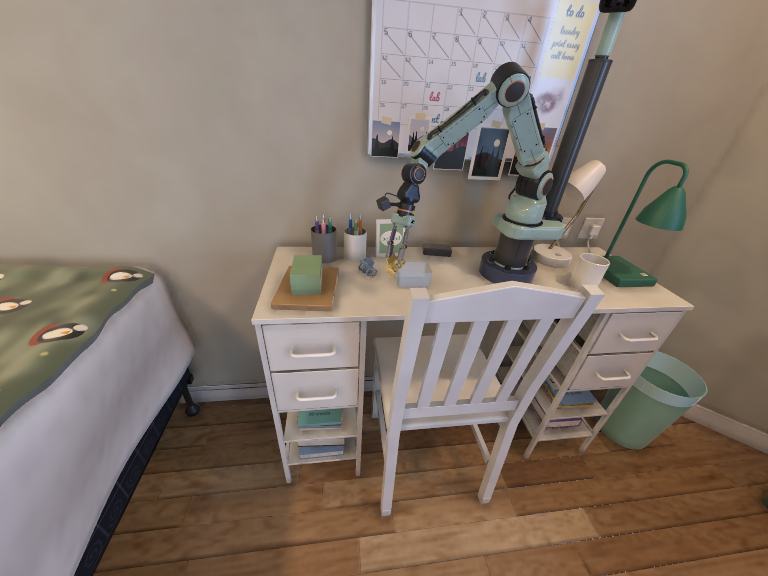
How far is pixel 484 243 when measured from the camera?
1200 mm

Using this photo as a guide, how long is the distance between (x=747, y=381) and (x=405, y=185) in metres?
1.756

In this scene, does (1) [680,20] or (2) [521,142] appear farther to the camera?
(1) [680,20]

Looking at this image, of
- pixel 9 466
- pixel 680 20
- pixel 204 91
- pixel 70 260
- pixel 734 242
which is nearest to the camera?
pixel 9 466

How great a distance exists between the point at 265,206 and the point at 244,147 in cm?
17.9

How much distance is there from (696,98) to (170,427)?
2.290 metres

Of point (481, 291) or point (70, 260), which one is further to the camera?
point (70, 260)

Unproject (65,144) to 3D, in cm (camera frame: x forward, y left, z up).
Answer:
(85.7, 87.2, 39.3)

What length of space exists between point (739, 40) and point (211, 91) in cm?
154.3

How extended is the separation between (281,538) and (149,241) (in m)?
1.072

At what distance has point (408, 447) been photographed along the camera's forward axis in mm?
1325

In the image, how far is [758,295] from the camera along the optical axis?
4.019 ft

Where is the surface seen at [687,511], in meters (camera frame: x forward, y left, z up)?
(1.183, -1.148, -0.846)

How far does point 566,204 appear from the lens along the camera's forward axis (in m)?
1.156

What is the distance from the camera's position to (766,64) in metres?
0.983

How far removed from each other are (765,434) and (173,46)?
102.54 inches

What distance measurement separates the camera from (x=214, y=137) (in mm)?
894

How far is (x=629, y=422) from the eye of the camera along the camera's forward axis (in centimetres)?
131.7

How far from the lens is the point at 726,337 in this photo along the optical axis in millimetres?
1334

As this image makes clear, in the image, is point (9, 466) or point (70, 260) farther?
point (70, 260)

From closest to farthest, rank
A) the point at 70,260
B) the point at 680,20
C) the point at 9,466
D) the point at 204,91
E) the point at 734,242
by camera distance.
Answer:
the point at 9,466
the point at 204,91
the point at 680,20
the point at 70,260
the point at 734,242

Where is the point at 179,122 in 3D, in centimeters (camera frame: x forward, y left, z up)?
(86.4, 56.5, 45.7)

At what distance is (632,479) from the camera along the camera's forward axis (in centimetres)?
127.2
